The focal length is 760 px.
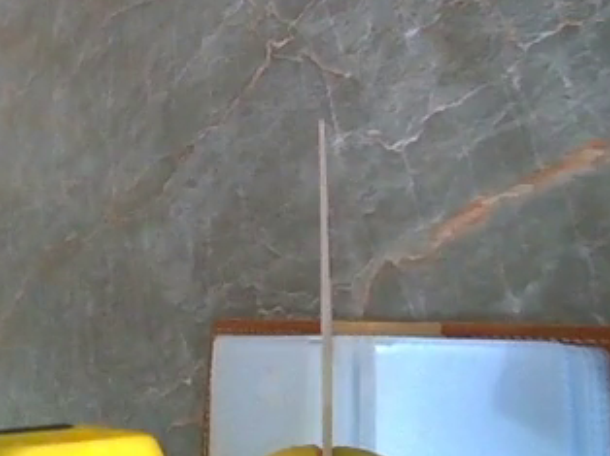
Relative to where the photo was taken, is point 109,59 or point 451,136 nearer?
point 451,136

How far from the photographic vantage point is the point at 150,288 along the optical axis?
30.6cm

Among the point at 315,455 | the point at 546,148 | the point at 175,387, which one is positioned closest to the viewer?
the point at 315,455

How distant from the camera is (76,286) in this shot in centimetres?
36.1

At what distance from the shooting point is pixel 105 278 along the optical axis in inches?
13.32

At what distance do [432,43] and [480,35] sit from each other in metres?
0.016

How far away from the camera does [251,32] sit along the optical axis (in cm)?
27.1

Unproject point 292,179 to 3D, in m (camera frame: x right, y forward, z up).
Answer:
(-0.004, 0.244, 0.016)

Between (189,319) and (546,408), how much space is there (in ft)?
0.513

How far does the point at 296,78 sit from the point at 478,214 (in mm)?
90

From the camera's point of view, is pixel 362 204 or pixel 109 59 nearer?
pixel 362 204

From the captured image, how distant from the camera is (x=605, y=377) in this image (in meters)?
0.147

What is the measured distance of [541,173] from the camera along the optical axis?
173 mm

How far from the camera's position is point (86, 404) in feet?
1.116

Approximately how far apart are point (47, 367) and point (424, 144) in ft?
0.828

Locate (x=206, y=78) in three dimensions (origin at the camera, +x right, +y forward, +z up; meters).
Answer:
(-0.038, 0.292, 0.058)

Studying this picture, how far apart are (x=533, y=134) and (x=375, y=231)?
2.16 inches

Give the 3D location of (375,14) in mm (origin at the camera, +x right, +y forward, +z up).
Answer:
(21, 221, 63)

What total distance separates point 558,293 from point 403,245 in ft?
0.160

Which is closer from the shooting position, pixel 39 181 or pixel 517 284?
pixel 517 284

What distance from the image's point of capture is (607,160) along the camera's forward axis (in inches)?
6.31

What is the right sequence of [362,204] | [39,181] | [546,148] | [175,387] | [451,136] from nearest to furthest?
[546,148]
[451,136]
[362,204]
[175,387]
[39,181]

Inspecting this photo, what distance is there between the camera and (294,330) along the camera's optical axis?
0.724 feet
